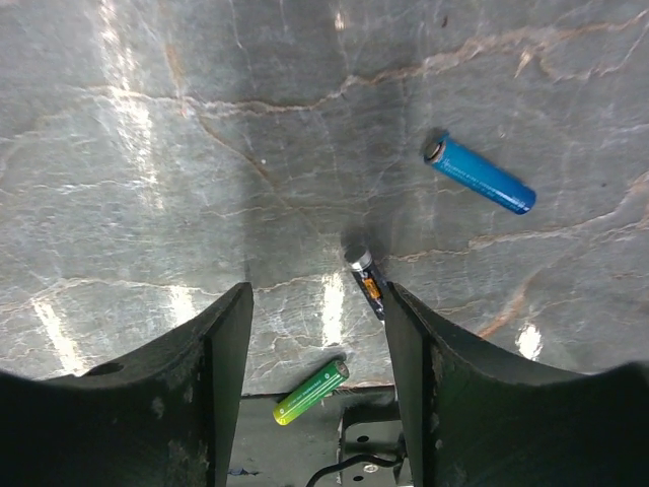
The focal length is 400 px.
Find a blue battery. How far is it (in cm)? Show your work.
Location: (444, 154)
Opposite edges: (471, 188), (488, 162)
Size in the image = sqrt((488 - 471)**2 + (188 - 162)**2) = 31 px
Real size ~ 1.0 cm
Distance = focal length * real size / size in the image = 400 * 1.0 / 31 = 12.9 cm
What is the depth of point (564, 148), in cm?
13.7
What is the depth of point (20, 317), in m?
0.154
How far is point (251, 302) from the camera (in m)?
0.148
